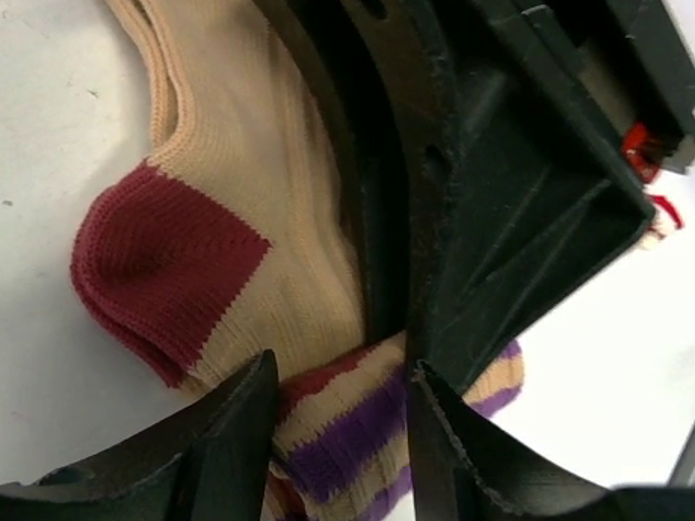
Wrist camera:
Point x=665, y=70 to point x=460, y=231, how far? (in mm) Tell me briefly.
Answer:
Looks like 52 millimetres.
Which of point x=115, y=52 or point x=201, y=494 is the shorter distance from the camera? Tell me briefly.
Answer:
Point x=201, y=494.
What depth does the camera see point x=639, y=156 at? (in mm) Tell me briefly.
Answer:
I'd estimate 138 millimetres.
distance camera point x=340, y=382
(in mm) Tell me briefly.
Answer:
Looks like 149 millimetres.
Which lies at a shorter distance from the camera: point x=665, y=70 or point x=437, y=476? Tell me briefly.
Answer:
The nearer one is point x=437, y=476.
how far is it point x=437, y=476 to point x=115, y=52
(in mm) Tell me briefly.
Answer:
Best guess: 132 millimetres.
